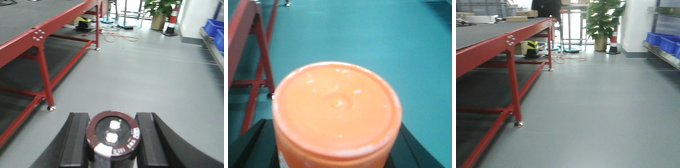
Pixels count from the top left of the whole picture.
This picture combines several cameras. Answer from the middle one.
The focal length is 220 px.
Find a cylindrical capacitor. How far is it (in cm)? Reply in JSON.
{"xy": [336, 105], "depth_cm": 9.3}
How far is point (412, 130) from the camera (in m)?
1.371
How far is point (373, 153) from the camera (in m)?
0.079
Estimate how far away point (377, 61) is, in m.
1.818
